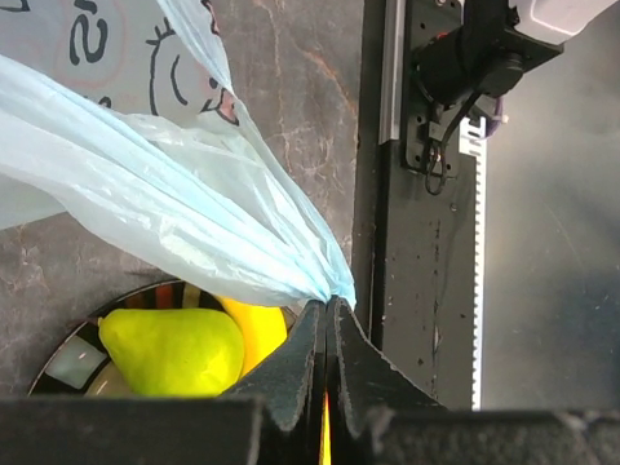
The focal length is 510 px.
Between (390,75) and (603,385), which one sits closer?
(390,75)

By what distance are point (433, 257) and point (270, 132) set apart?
199 millimetres

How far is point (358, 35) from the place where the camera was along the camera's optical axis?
0.483 metres

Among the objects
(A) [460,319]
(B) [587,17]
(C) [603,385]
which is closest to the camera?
(B) [587,17]

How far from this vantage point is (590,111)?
0.653 meters

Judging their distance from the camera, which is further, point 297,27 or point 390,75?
point 390,75

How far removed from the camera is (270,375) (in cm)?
8.9

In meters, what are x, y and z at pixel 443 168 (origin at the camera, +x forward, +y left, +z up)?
(0.500, -0.133, 0.064)

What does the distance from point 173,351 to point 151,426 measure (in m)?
0.278

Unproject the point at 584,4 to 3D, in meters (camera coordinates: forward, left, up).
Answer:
(0.338, -0.187, 0.156)

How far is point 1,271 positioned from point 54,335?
5.1 centimetres

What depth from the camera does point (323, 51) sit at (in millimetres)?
461

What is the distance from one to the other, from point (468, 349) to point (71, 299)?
0.362 m

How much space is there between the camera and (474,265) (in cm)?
51.6

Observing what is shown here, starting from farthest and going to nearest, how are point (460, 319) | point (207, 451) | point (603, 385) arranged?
point (603, 385)
point (460, 319)
point (207, 451)

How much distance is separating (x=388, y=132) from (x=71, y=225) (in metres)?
0.291

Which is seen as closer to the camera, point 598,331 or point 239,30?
point 239,30

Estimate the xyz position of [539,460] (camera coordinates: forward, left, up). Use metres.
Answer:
(0.030, -0.014, -0.014)

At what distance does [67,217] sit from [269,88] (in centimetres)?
19.0

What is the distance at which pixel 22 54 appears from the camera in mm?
305

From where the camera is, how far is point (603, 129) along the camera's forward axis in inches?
26.09

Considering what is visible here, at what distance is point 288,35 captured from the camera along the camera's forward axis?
1.461ft

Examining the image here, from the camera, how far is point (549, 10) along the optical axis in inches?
13.71
